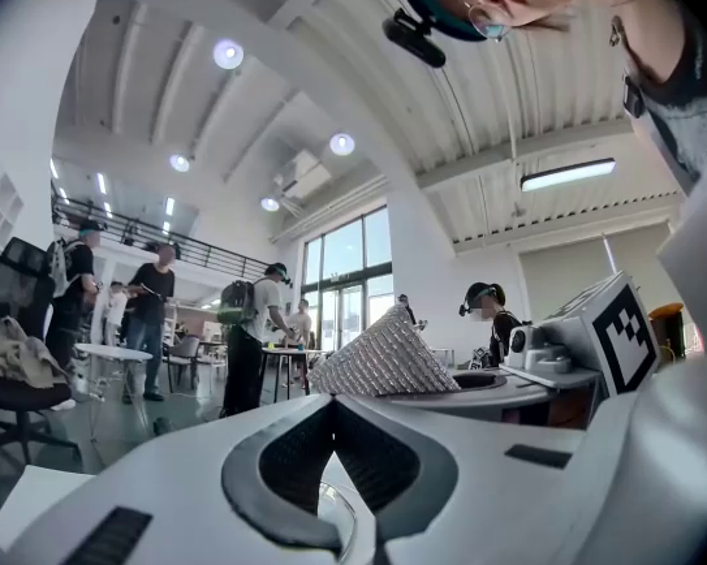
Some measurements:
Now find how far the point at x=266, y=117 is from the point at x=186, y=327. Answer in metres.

Roughly 5.36 metres

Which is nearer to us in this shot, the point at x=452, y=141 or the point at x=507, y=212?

The point at x=452, y=141

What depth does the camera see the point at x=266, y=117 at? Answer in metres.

Roughly 3.50 metres

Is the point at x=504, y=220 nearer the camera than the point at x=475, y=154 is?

Nope

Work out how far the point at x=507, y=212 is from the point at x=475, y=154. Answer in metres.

Roughly 1.40 metres

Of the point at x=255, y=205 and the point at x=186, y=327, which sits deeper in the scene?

The point at x=255, y=205

